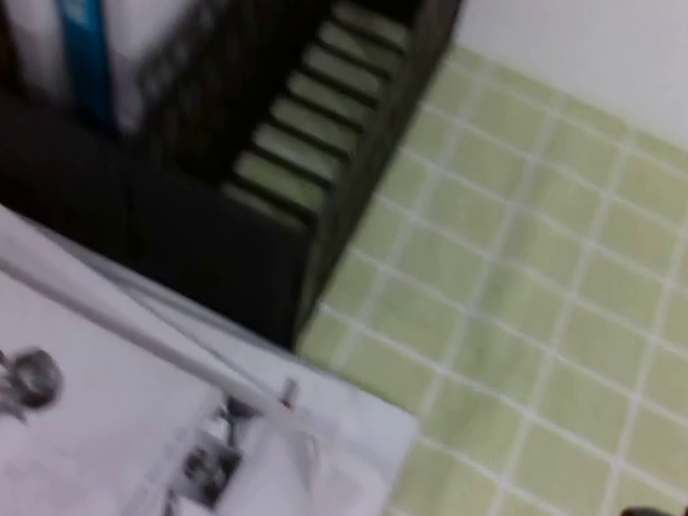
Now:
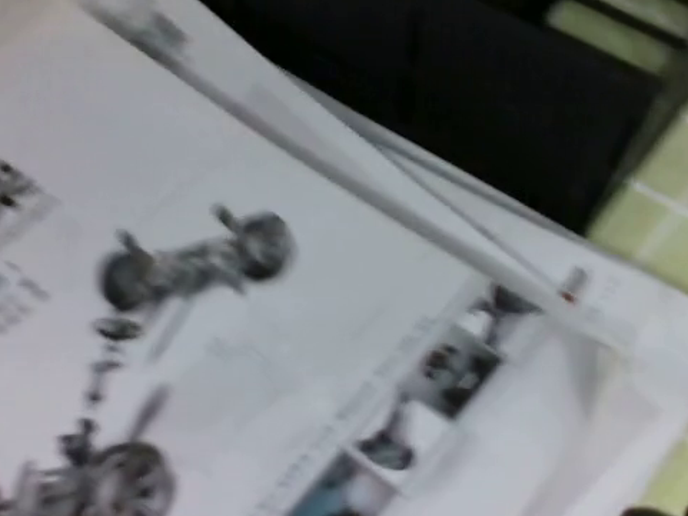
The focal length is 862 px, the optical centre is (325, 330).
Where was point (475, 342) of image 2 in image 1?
[219, 444]
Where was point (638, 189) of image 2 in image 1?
[326, 310]
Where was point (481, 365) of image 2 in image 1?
[226, 463]
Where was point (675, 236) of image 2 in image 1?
[358, 347]
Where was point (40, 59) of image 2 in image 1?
out of view
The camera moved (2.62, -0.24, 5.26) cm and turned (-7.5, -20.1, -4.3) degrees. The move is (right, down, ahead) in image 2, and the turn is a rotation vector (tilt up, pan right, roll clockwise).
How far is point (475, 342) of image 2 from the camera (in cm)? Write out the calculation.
Same point in image 1: (219, 444)
Lens distortion: small
Corrected for the turn = (219, 444) rotated by (7.5, 20.1, 4.3) degrees = (521, 334)
Shift in x = 521 - 475 = 46 px
Pixels from centre = 521 - 325 = 196 px
Depth = (focal length × move right - pixels from centre × move ahead) / shift = (862 × 2.62 - 196 × 5.26) / 46 = (2258.44 - 1030.96) / 46 = 1227.48 / 46 = 26.7 cm
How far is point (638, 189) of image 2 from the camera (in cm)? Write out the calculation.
Same point in image 1: (326, 310)
Lens distortion: small
Corrected for the turn = (326, 310) rotated by (7.5, 20.1, 4.3) degrees = (650, 202)
Shift in y = 202 - 189 = 13 px
Pixels from centre = 202 - 330 = -128 px
Depth = (focal length × move down - pixels from centre × move ahead) / shift = (862 × (-0.24) - (-128) × 5.26) / 13 = (-206.88 - (-673.28)) / 13 = 466.4 / 13 = 35.9 cm
